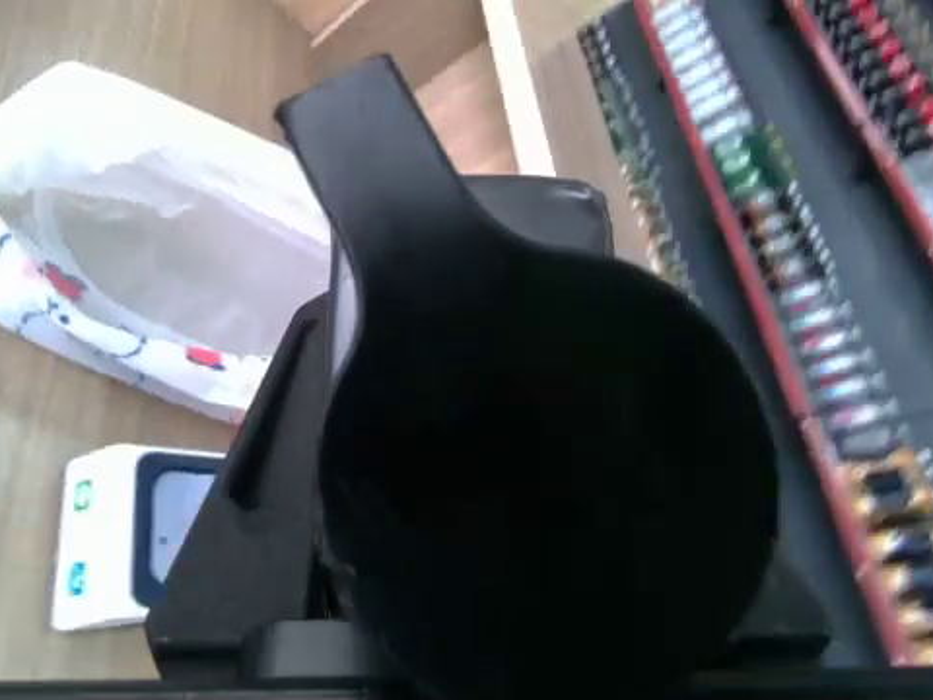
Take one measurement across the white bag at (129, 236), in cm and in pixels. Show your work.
True size ≈ 17.8 cm
Endpoints: (76, 359), (187, 105)
Apparent size = √((187 - 76)² + (359 - 105)²) = 277 px
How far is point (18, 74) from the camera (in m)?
0.440
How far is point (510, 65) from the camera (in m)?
0.530
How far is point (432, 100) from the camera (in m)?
0.799
